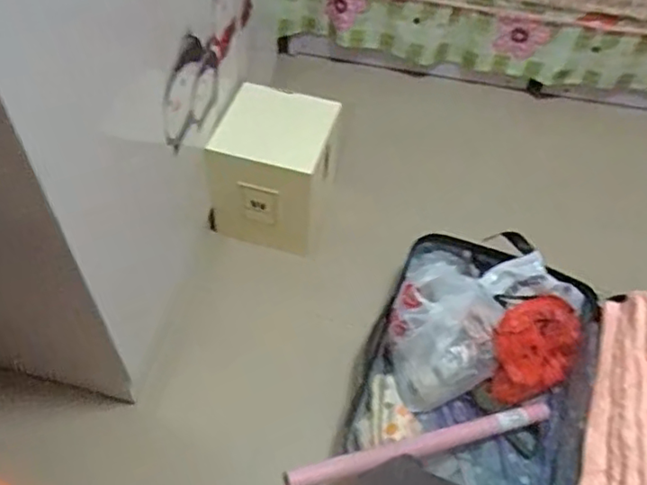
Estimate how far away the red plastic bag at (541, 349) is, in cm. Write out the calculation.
Opposite edges: (534, 296), (534, 398)
True size ≈ 20.6 cm
Size in pixels = 398 − 296 = 102 px
Focal length ≈ 610 px
Distance from the camera = focal length × true size / size in pixels = 610 × 20.6 / 102 = 123.2 cm
